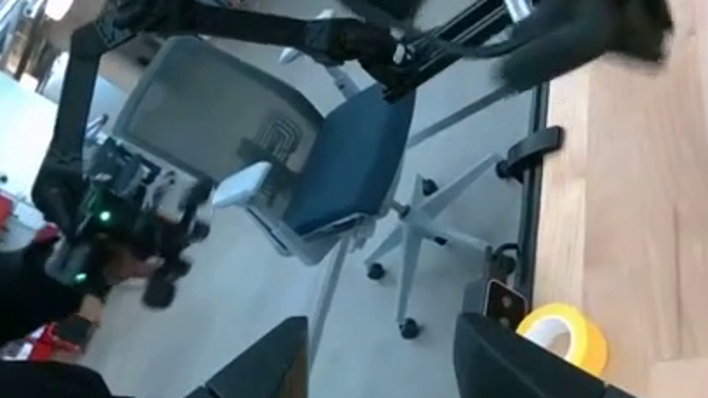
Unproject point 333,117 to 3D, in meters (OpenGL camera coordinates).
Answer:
(-0.075, 0.276, -1.956)

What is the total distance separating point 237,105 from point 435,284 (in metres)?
0.879

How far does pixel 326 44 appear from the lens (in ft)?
2.614

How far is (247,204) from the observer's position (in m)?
1.535

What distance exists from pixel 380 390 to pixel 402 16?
167.9 cm

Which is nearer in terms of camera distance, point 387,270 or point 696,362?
point 696,362

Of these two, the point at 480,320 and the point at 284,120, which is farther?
the point at 284,120

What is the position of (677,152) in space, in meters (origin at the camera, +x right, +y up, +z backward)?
(0.240, 0.034, -0.433)

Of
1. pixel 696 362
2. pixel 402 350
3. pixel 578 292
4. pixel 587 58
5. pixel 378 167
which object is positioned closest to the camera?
pixel 587 58

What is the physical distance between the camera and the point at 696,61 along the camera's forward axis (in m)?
0.466

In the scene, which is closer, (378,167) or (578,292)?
(578,292)

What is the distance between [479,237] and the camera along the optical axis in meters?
1.852

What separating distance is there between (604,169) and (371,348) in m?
1.588

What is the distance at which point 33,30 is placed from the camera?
505.4 centimetres

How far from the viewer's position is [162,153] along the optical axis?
5.450ft

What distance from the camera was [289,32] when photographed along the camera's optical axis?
2.652 ft

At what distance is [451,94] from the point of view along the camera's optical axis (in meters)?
2.543

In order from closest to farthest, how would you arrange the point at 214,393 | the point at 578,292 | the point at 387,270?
the point at 214,393 < the point at 578,292 < the point at 387,270

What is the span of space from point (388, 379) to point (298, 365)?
1811mm

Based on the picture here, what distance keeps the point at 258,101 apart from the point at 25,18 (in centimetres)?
431.1

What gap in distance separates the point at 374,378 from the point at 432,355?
257mm

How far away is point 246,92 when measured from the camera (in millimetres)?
1856

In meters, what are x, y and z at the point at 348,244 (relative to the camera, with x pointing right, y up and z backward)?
(-0.026, -0.203, -2.481)
